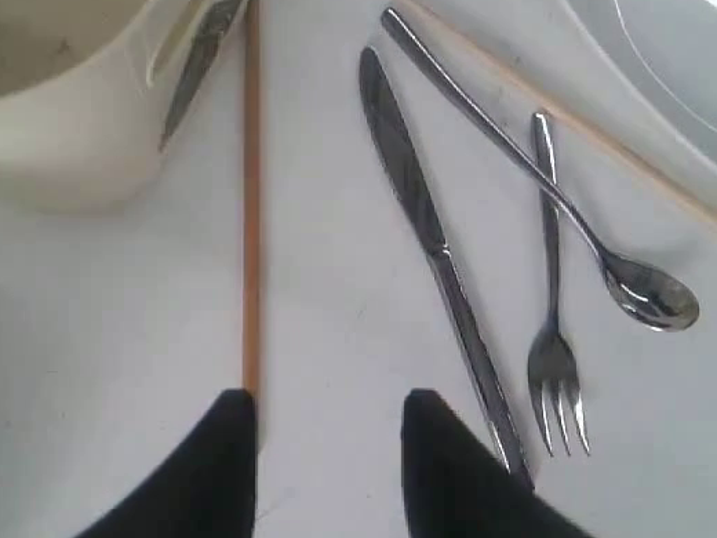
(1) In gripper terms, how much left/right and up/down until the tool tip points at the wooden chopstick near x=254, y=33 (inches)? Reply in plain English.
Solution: Approximately 1.3 inches left and 2.3 inches up.
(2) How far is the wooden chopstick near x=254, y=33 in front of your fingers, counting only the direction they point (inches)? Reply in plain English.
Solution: That'd be 9.2 inches.
